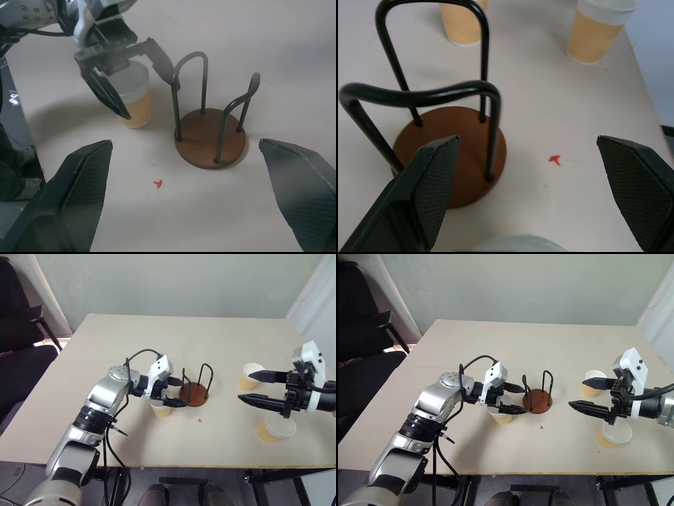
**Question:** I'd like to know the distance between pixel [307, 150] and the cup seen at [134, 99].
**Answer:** ~23.0 cm

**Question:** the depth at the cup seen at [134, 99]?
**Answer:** Its depth is about 28.3 cm.

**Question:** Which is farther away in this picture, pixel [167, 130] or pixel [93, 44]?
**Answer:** Pixel [167, 130] is farther.

